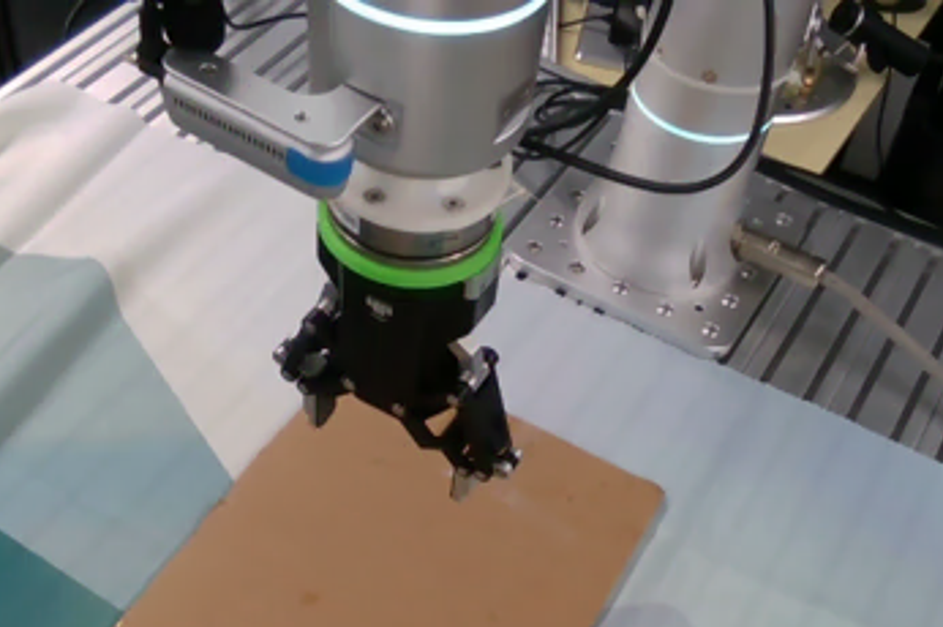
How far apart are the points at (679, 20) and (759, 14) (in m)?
0.062
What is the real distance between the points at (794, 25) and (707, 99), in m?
0.084
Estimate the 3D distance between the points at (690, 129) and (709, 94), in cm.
3.7
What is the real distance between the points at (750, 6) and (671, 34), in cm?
6.9
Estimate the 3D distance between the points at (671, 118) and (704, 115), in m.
0.028
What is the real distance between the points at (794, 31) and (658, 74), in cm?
11.0
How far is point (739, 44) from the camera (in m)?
0.949
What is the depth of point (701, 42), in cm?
95.6
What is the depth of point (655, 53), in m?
0.997
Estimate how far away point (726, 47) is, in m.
0.952
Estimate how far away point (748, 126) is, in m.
1.016
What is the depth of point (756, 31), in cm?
94.1
